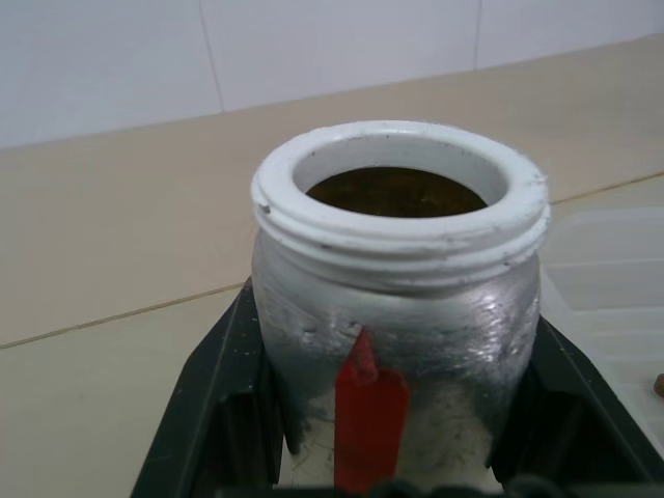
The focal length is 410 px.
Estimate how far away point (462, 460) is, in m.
0.063
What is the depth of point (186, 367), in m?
0.062
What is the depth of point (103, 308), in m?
0.219
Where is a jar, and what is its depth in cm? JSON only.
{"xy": [443, 287], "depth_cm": 5.2}
